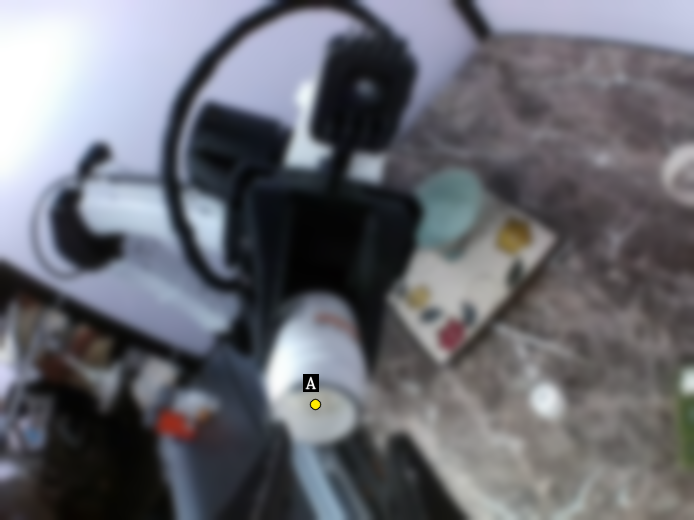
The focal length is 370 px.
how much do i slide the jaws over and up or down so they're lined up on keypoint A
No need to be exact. 7 mm to the left / 8 mm up.
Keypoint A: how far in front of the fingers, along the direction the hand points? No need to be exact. 10 mm.
